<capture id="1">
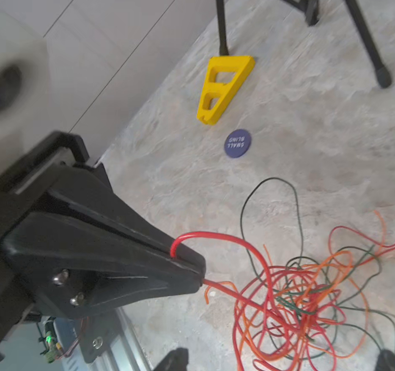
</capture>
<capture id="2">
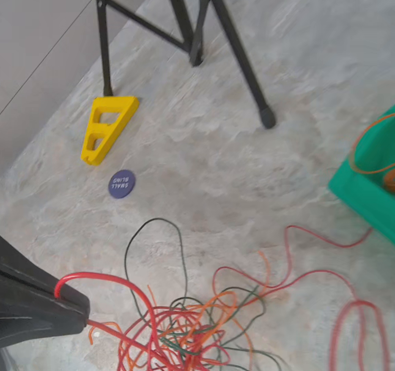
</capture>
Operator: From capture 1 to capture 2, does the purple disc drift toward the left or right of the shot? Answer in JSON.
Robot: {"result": "left"}
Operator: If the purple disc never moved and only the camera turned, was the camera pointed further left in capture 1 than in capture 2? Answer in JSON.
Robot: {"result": "yes"}
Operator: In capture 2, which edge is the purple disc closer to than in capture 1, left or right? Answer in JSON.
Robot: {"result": "left"}
